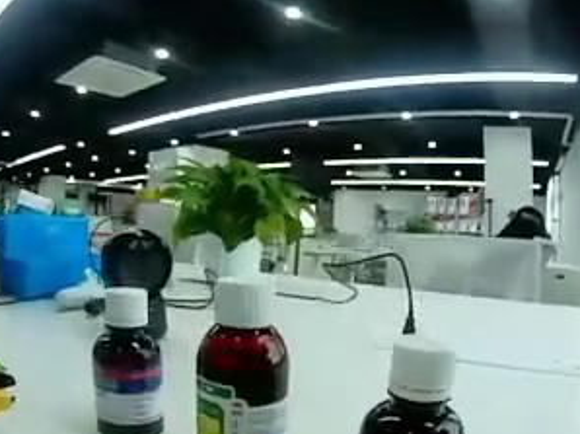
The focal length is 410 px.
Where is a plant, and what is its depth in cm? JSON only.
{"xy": [238, 201], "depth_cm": 91.0}
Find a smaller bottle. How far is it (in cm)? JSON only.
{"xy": [125, 351], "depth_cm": 23.9}
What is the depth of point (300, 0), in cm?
287.8
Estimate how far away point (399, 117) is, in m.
4.888
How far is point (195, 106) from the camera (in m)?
4.820
